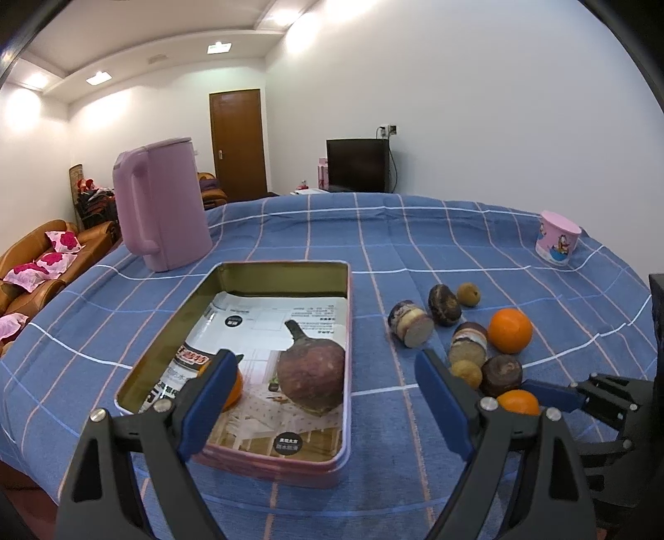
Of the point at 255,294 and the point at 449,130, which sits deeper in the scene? The point at 449,130.
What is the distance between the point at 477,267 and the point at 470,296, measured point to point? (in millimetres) 118 mm.
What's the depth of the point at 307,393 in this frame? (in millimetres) 144 mm.
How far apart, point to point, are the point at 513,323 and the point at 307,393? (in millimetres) 189 mm.
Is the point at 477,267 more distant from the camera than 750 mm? No.
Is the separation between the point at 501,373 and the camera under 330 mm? Yes.
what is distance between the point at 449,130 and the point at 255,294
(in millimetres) 1447 mm.
